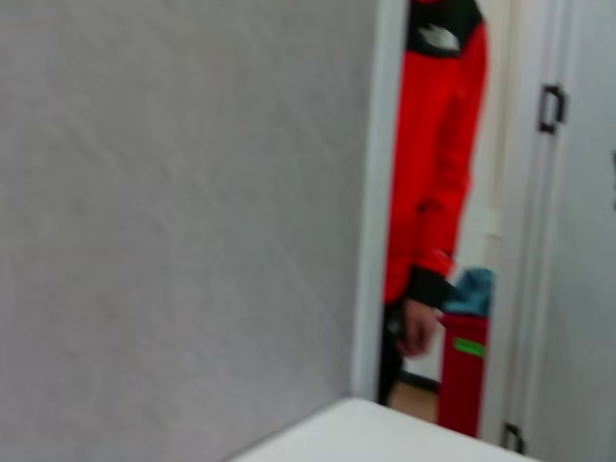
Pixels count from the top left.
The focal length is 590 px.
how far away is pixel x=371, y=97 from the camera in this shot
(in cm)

83.4

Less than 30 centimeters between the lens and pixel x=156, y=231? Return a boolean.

False

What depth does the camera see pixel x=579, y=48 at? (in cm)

138.7

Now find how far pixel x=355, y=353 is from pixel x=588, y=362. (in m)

0.845

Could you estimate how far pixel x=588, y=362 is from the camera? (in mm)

1460

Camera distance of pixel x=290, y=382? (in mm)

786

